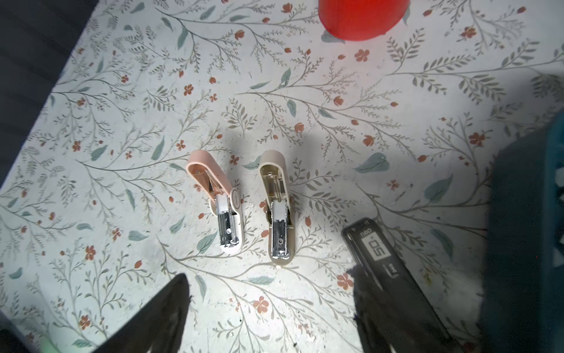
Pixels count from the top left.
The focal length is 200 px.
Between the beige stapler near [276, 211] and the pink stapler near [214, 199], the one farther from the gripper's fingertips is the pink stapler.
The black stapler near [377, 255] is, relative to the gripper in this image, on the right.
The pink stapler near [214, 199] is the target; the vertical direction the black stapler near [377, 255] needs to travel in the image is up.
